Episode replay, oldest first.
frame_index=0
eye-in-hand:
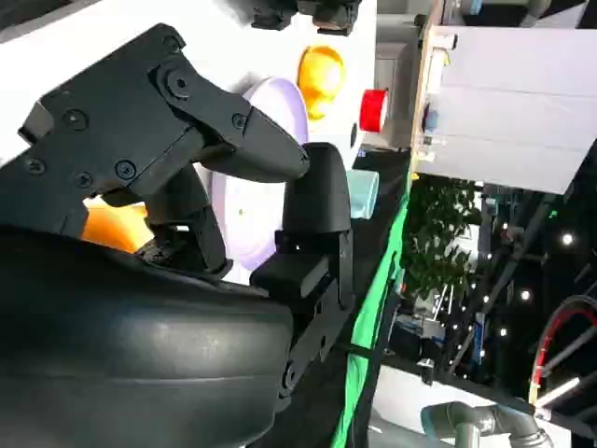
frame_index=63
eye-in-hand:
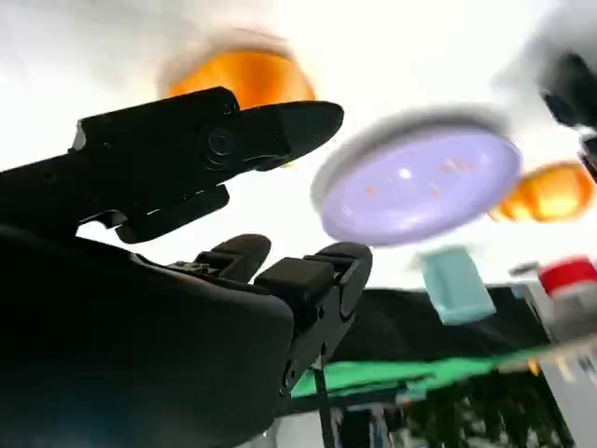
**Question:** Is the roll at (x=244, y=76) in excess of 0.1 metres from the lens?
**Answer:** yes

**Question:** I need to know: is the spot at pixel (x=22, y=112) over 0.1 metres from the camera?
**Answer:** yes

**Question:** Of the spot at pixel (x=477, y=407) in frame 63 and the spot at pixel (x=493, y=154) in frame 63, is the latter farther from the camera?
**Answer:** no

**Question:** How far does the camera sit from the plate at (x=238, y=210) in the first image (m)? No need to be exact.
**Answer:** about 0.4 metres

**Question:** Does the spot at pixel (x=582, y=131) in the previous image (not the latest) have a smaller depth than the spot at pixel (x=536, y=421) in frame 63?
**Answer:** yes

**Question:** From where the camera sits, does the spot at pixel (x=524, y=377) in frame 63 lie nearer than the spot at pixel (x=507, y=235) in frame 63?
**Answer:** no

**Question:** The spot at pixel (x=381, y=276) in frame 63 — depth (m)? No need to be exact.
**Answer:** about 0.6 metres

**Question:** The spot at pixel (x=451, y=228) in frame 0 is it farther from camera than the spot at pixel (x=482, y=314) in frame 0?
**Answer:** no

